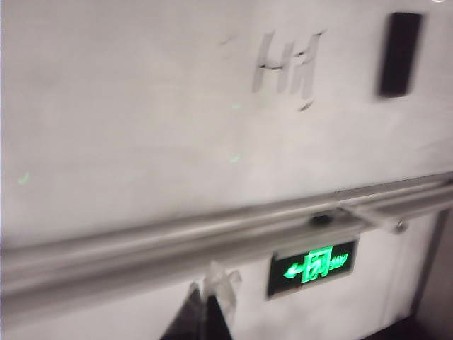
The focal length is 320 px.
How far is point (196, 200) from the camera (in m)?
0.44
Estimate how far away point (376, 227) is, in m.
0.56
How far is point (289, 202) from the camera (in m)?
0.53
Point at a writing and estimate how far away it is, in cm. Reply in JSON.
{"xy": [287, 64], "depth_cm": 42.9}
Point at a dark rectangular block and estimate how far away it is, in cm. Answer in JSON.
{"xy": [400, 54], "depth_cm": 50.0}
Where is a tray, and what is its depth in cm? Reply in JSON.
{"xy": [141, 255], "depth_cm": 41.3}
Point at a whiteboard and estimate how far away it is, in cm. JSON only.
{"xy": [141, 106], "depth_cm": 35.7}
